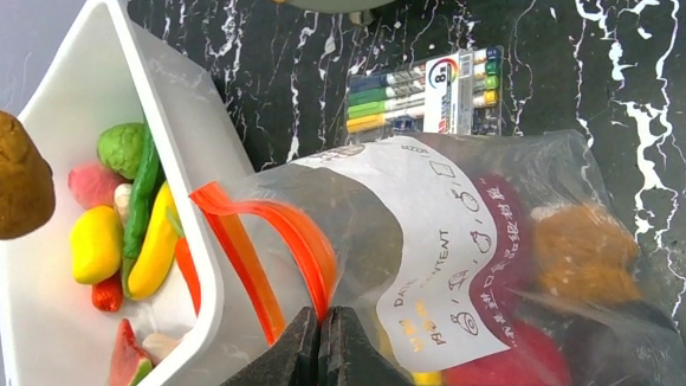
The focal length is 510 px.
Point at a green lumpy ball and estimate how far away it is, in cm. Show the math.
Location: (122, 140)
Edges: (117, 171), (122, 124)
Size in the image = √((122 - 117)² + (171 - 124)²) = 47 px
Physical size ≈ 5.8 cm
Depth = focal length × physical size / size in the image = 510 × 5.8 / 47 = 62.9 cm
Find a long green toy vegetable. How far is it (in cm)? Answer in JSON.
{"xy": [149, 171], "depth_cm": 61.0}
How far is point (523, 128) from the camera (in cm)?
38.3
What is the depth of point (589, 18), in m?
0.36
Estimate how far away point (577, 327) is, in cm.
28.8
